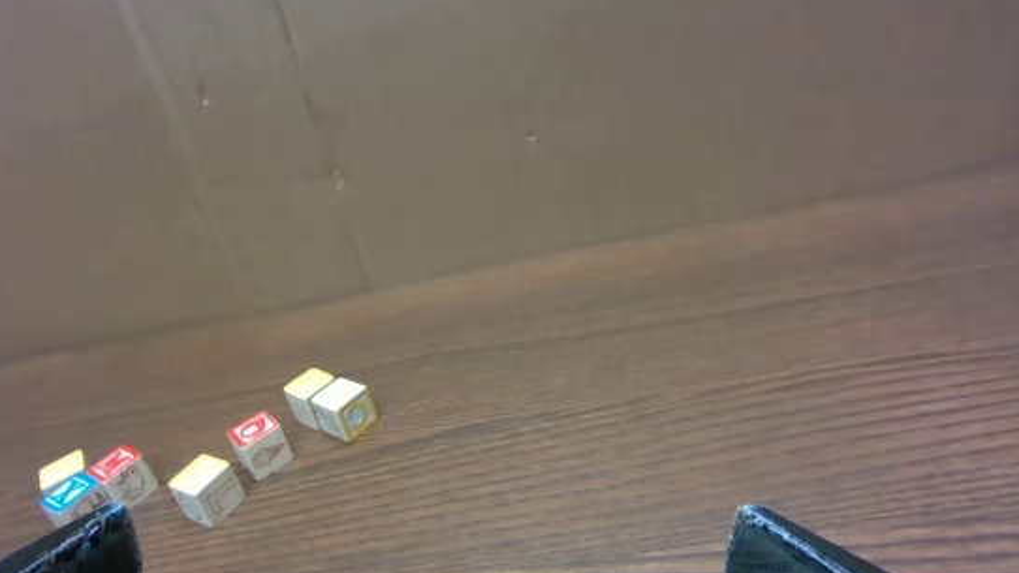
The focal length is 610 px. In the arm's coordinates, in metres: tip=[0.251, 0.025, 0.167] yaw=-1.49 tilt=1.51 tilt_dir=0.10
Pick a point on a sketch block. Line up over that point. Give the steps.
Sketch block: pixel (205, 487)
Going straight down, the gripper lands: below the image
Error right in the image ≈ -0.186 m
Error up in the image ≈ 0.215 m
Image right, in the arm's axes = (cos(yaw), sin(yaw)) = (cos(-1.49), sin(-1.49)) = (0.081, -0.997)
Image up, in the arm's axes = (-sin(yaw), cos(yaw)) = (0.997, 0.081)
Move = error right × image right + error up × image up = -0.186 × (0.081, -0.997) + 0.215 × (0.997, 0.081) = (0.199, 0.203) m
New position = tip + move = (0.251, 0.025) + (0.199, 0.203) = (0.450, 0.228) m
Length of the move = √(0.199² + 0.203²) = 0.284 m
Lined up already (within 0.02 m)? 0.284 ≥ 0.02, so no
